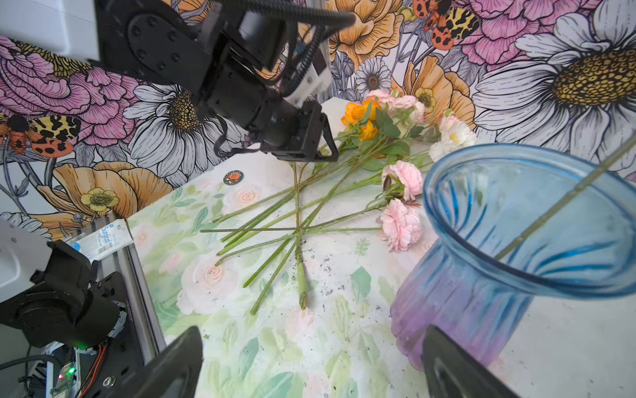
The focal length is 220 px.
Question: Suppose the picture is rotated 360 degrees. Which side of the gripper would the vase then be on, left or right?
Answer: right

Question: To centre the vase in the photo, should the camera be panned left or right?
Answer: right

